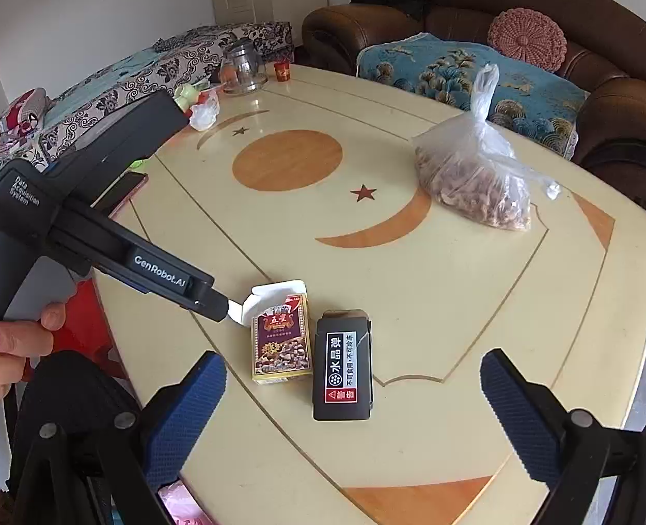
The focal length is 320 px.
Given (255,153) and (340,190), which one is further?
(255,153)

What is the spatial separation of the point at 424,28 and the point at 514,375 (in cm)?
181.2

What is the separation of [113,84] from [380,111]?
5.453ft

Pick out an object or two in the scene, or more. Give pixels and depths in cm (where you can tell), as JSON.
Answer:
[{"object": "dark grey box", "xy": [342, 371], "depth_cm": 26.9}, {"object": "opened playing-card box", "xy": [282, 338], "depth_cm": 30.3}, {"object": "cream table", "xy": [434, 287], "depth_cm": 34.1}, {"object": "glass jar", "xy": [246, 65]}]

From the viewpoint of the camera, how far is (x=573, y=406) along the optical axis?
0.733 ft

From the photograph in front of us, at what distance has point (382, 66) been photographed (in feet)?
3.613

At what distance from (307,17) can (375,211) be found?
150.9 centimetres

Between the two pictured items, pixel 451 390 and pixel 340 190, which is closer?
pixel 451 390

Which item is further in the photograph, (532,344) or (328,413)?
(532,344)

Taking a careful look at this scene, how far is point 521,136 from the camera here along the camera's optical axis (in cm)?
53.0

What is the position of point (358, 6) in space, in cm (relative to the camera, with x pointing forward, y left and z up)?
(122.2, -14.2, 130.5)

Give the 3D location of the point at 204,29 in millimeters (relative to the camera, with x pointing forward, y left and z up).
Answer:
(2200, 1152, 2137)

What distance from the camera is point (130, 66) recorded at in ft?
5.356

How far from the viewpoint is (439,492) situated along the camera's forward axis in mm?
208

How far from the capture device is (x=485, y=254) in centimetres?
36.0

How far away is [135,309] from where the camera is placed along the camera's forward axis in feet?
1.233

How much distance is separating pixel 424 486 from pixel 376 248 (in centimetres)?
27.5

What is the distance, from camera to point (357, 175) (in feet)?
1.590
